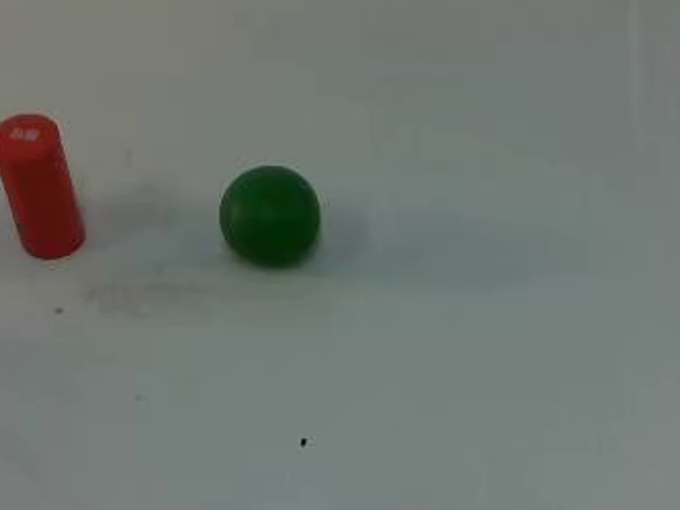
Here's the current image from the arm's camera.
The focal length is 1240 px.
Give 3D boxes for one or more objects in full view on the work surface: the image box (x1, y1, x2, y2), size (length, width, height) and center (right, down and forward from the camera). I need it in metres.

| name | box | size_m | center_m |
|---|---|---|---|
| green ball | [219, 166, 320, 268] | [0.040, 0.029, 0.038] | [-0.030, -0.010, 0.550] |

